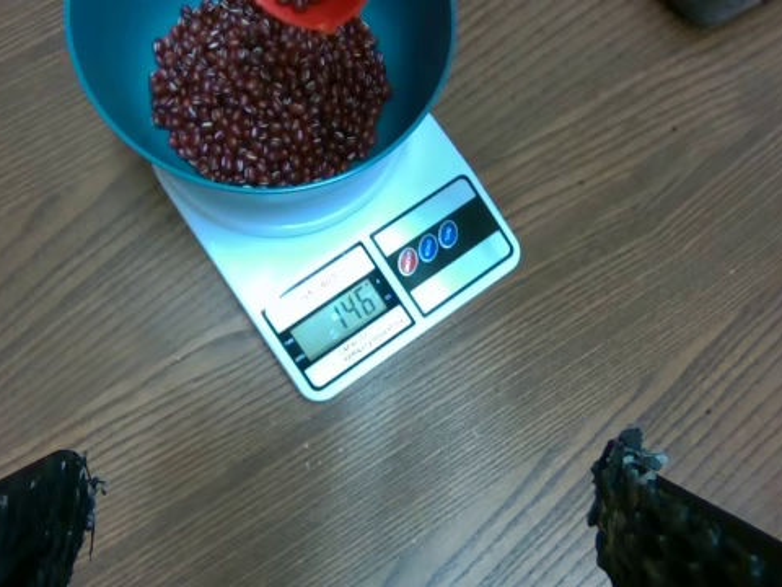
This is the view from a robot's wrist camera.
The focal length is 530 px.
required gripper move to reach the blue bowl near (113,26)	left by 11.0 centimetres, up by 7.7 centimetres, forward by 20.3 centimetres
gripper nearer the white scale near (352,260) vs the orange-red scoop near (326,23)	the orange-red scoop
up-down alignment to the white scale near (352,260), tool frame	down by 3.9 centimetres
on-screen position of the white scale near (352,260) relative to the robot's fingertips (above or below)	above
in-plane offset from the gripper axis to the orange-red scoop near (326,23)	left by 0.8 centimetres, up by 7.7 centimetres
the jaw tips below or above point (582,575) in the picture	above
